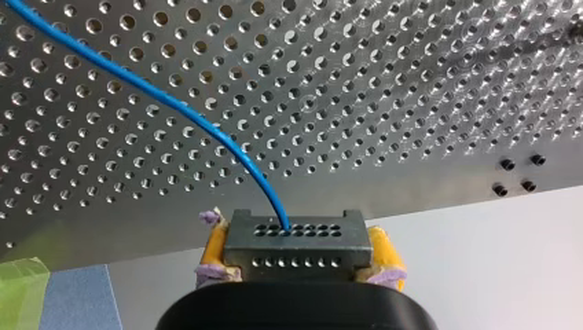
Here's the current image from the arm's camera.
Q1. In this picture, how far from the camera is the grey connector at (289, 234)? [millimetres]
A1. It's roughly 130 millimetres from the lens.

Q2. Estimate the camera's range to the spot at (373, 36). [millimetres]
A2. That's 285 millimetres.

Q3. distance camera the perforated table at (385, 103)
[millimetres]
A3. The perforated table at (385, 103) sits about 318 millimetres away.

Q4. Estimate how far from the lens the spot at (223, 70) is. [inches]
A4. Approximately 11.1 inches.

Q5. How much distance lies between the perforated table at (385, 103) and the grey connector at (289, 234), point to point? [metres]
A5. My estimate is 0.215 metres.

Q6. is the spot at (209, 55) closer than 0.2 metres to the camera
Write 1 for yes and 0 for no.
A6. 0

